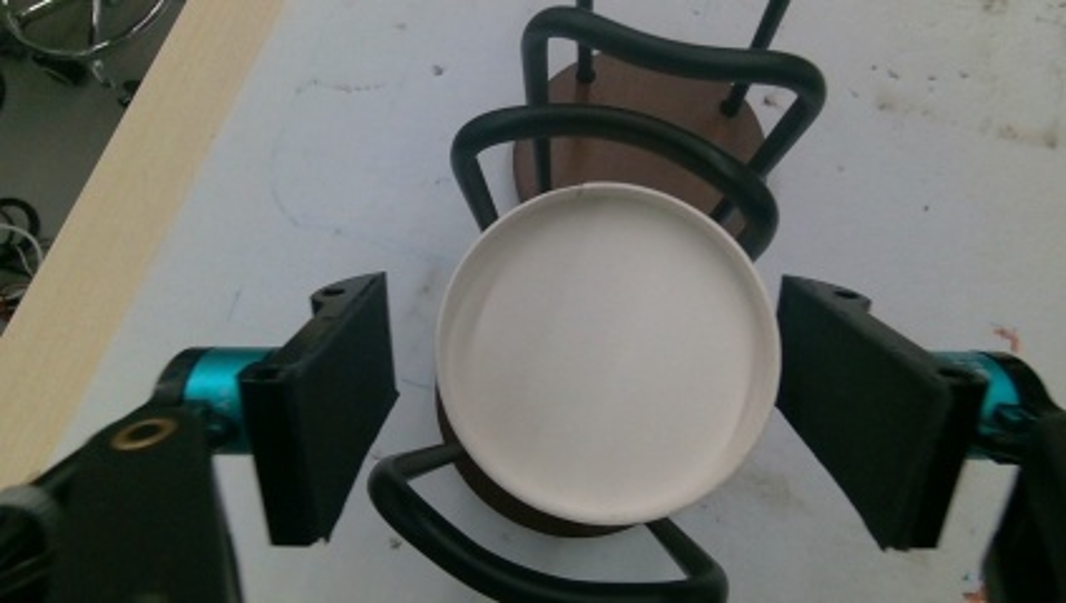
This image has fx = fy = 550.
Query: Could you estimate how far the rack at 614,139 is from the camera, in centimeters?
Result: ~9.0 cm.
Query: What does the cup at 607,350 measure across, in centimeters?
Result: ~4.6 cm.
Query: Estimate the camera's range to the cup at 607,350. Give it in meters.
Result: ~0.076 m.
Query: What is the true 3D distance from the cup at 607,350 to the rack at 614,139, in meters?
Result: ~0.036 m.
